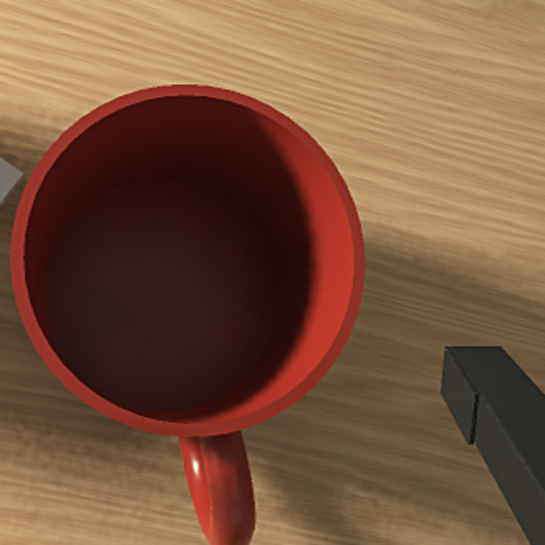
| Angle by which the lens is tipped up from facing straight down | 16 deg |
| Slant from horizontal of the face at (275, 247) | 88 deg |
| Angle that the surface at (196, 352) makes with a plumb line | 90 deg |
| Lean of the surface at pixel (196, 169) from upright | 0 deg |
